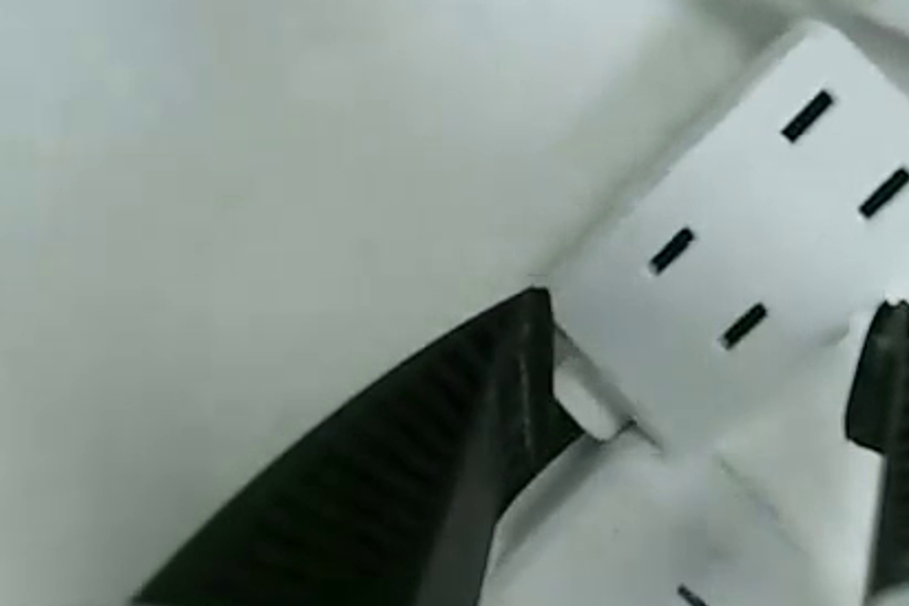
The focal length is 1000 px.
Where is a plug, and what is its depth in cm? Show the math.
Location: (786, 217)
Edges: (583, 420), (905, 98)
Span in pixels = √((905 − 583)² + (420 − 98)²) = 455 px
Real span ≈ 5.9 cm
Depth = focal length × real span ÷ span in pixels = 1000 × 5.9 ÷ 455 = 13.0 cm
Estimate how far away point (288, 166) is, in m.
0.150
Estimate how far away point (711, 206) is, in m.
0.128
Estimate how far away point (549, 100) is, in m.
0.141
